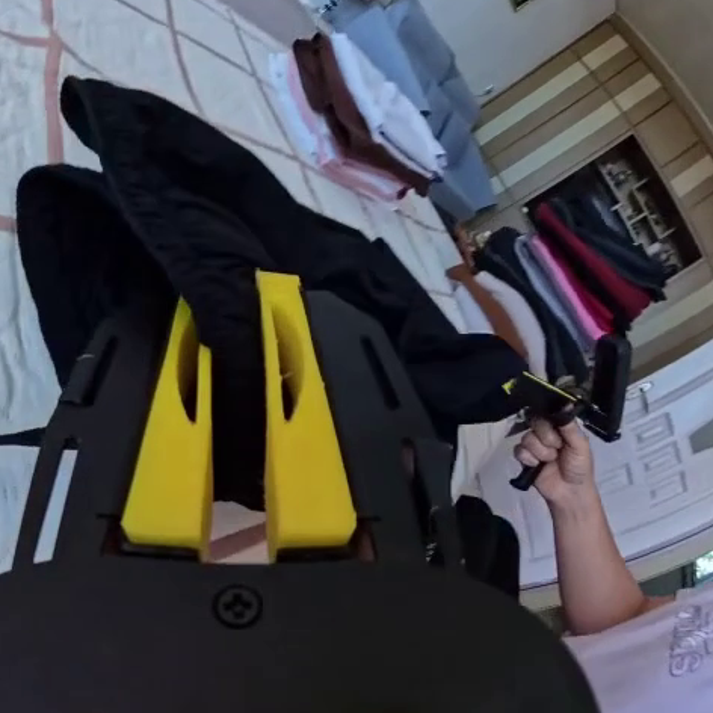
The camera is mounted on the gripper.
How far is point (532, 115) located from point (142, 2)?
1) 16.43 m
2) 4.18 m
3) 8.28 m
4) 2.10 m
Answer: 2)
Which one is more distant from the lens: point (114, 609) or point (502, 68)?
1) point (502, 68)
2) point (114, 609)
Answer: 1)
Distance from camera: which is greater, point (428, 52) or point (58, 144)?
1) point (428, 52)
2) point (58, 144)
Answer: 1)
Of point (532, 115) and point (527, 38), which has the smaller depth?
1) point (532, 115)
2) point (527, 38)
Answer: 2)
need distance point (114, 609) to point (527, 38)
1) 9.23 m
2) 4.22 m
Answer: 2)
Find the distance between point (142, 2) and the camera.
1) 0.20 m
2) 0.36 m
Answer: 2)
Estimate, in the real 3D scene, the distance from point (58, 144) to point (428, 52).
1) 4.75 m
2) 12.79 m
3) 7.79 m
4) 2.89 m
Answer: 4)
